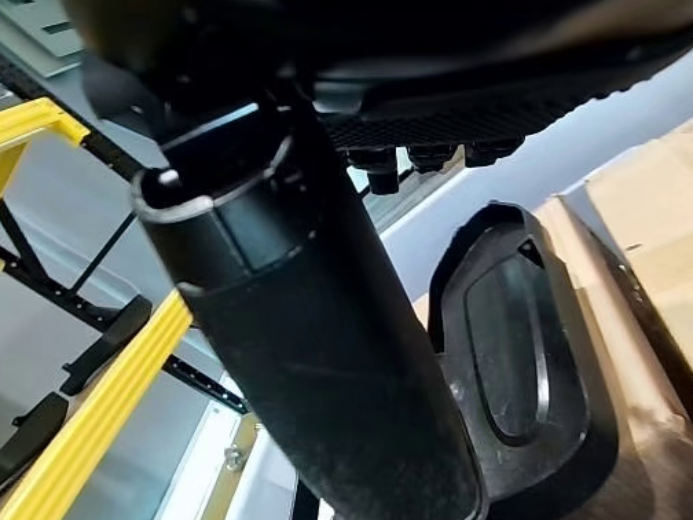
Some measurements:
<question>the surface at (601, 388) further than 10 centimetres from cam
Yes or no?</question>
<answer>yes</answer>
<question>Compared with the surface at (272, 198), is the surface at (620, 443) farther from the camera? Yes or no?</question>
<answer>yes</answer>
<question>How far does the surface at (183, 77) lie from the point of view of this shot?</question>
<answer>Close to 5.6 centimetres.</answer>
<question>Find the distance between the surface at (348, 334) and the camera.</question>
<answer>Looks like 7.1 centimetres.</answer>
<question>Give the depth of the surface at (300, 362) relative to the camera.</question>
<answer>Roughly 7.2 centimetres.</answer>
